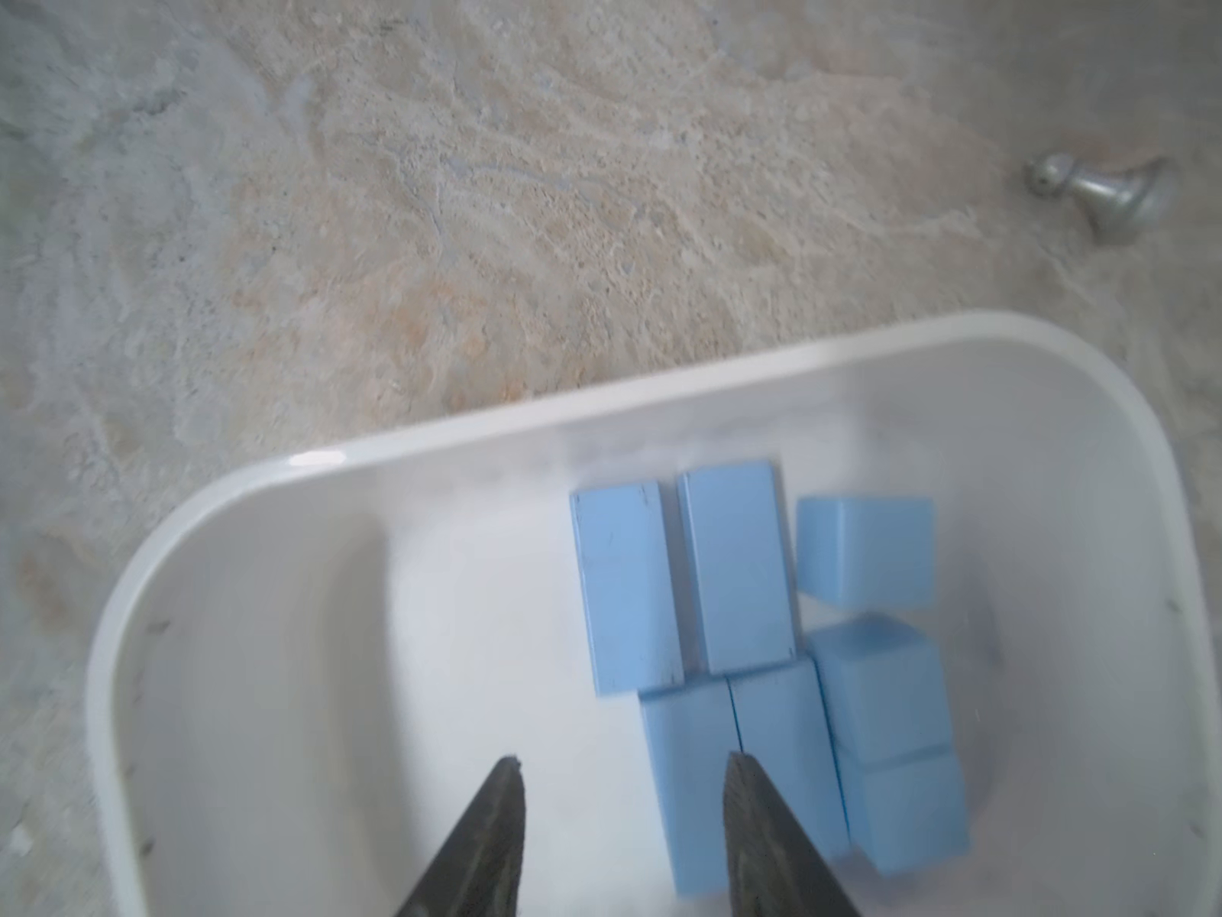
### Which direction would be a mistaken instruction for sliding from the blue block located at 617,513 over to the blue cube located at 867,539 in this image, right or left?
Left

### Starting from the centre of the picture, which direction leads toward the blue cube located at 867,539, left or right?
Right

